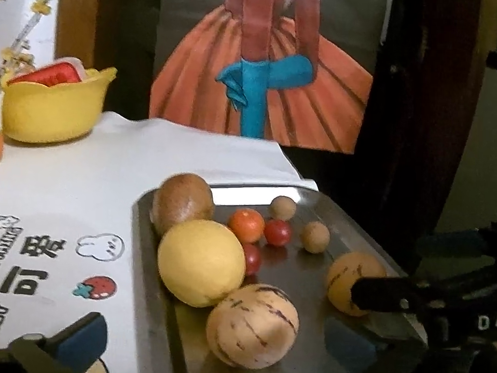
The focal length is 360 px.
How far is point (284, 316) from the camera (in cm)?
18.1
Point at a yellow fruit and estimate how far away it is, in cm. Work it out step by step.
Position in the image: (200, 257)
Endpoints: (166, 286), (234, 234)
Apparent size = sqrt((234 - 166)^2 + (286 - 234)^2) = 86 px
True size: about 5.5 cm
Depth = focal length * true size / apparent size = 360 * 5.5 / 86 = 23.0 cm
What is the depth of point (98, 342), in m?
0.127
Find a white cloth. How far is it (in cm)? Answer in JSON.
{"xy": [69, 192], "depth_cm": 36.4}
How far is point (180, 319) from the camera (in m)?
0.225
